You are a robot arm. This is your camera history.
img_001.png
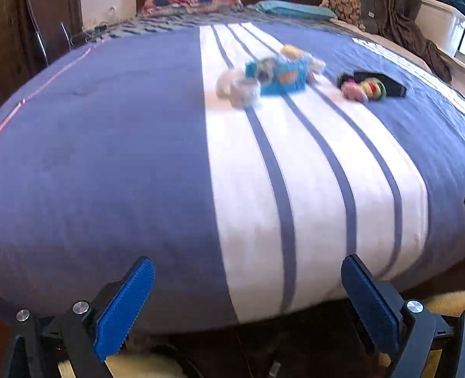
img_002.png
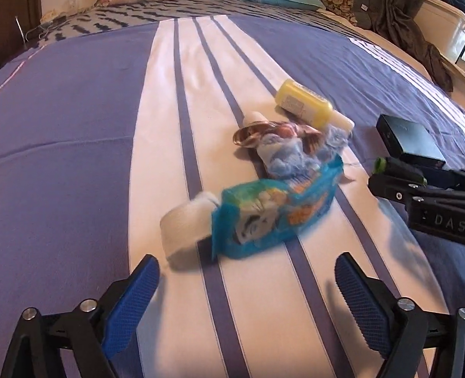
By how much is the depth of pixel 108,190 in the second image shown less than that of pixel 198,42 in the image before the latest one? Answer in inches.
14.0 inches
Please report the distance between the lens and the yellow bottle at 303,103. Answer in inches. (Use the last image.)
Roughly 8.2 inches
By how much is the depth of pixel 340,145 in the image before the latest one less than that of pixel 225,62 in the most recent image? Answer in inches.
4.7 inches
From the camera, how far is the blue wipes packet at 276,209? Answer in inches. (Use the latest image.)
Roughly 4.5 inches
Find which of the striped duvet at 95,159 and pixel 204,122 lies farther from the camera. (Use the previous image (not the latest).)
Pixel 204,122
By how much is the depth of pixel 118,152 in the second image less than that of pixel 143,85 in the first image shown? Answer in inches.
5.1 inches
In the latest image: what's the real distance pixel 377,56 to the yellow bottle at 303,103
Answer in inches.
Roughly 26.9 inches
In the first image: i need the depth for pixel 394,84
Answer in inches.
Roughly 11.6 inches
